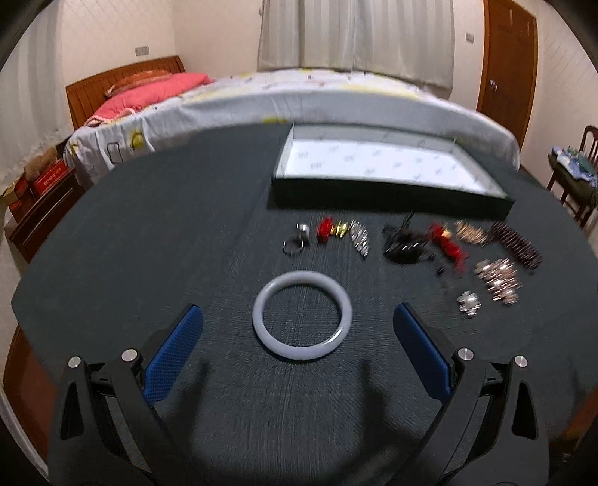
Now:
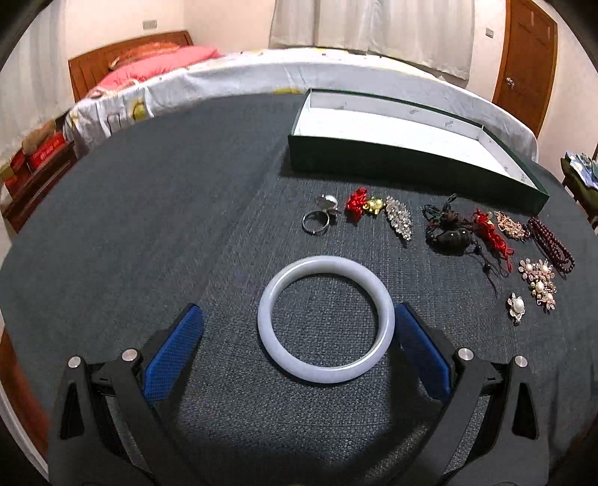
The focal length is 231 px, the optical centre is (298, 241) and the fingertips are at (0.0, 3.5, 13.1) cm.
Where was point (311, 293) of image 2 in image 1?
[289, 298]
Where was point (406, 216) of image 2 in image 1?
[365, 236]
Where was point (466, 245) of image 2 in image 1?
[419, 254]
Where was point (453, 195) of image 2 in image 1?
[410, 213]
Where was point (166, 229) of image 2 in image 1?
[177, 255]
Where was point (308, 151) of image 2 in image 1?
[288, 188]
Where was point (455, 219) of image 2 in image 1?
[409, 234]
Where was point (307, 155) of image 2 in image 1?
[287, 191]
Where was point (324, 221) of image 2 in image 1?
[300, 244]
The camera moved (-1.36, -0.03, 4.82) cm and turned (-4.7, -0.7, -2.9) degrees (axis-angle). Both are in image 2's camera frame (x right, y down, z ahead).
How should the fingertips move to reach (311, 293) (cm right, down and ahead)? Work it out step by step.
Match in image 1: (289, 298)
Lens distortion: small
With the camera's turn undone = (289, 298) rotated by (4.7, 0.7, 2.9) degrees = (290, 278)
Parallax in x = 290 − 311 = -21 px
Pixels from centre = 290 − 298 = -8 px
Depth = (focal length × move right − pixels from centre × move ahead) ÷ parallax = (231 × (-1.36) − (-8) × 4.82) ÷ (-21) = (-314.16 − (-38.56)) ÷ (-21) = -275.6 ÷ (-21) = 13.1 cm
Right of the camera = (x − centre x) × depth ÷ focal length = (311 − 298) × 13.1 ÷ 231 = 0.7 cm
Down from the camera = (y − centre y) × depth ÷ focal length = (293 − 241) × 13.1 ÷ 231 = 2.9 cm
From the fingertips = (right, down, depth) − fingertips = (0.7, 2.9, 13.1) − (0.0, 3.5, 13.1) = (0.7, -0.6, 0.0) cm
Would closing now pinch that exact spot? yes
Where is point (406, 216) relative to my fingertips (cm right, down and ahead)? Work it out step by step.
Match in image 1: (365, 236)
Lens distortion: too large to triangulate
Depth by eye ≈ 15.3 cm
Right of the camera ≈ 7.7 cm
Down from the camera ≈ -1.8 cm
From the fingertips = (right, down, depth) − fingertips = (7.7, -1.8, 15.3) − (0.0, 3.5, 13.1) = (7.7, -5.3, 2.2) cm
Would closing now pinch that exact spot? no
